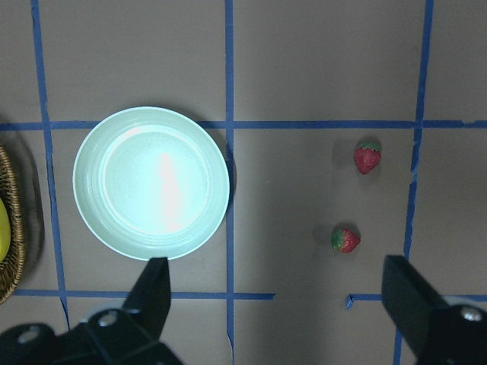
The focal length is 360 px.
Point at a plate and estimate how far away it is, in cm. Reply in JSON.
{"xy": [151, 184], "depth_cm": 46.5}
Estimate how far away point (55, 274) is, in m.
0.499
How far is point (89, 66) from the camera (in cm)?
44.5
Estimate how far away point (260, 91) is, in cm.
44.5
